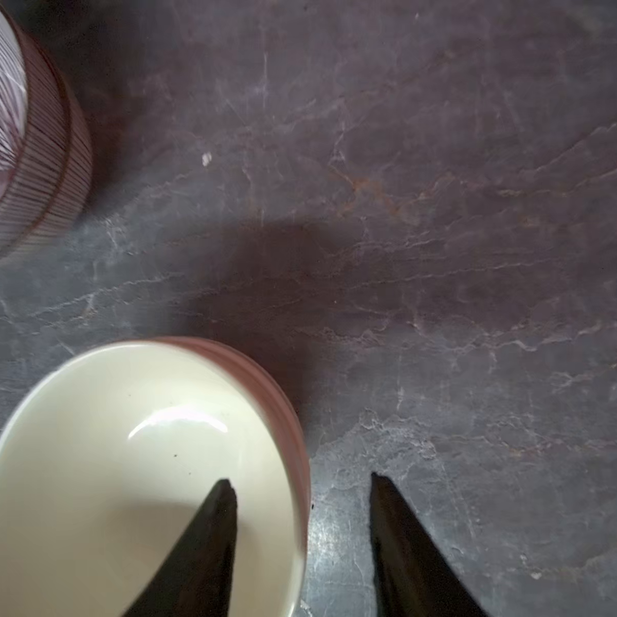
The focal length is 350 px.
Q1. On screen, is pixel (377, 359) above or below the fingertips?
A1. In the photo, pixel (377, 359) is above the fingertips.

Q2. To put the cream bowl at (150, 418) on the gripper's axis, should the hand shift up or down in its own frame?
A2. It's down in the gripper's frame.

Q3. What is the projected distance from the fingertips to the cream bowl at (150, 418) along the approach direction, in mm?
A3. Roughly 60 mm ahead of the tips.

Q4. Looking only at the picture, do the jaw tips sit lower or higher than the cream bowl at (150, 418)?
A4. In the picture, the jaw tips appear lower than the cream bowl at (150, 418).

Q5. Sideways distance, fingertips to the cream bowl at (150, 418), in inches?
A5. Something like 2.7 in to the left.

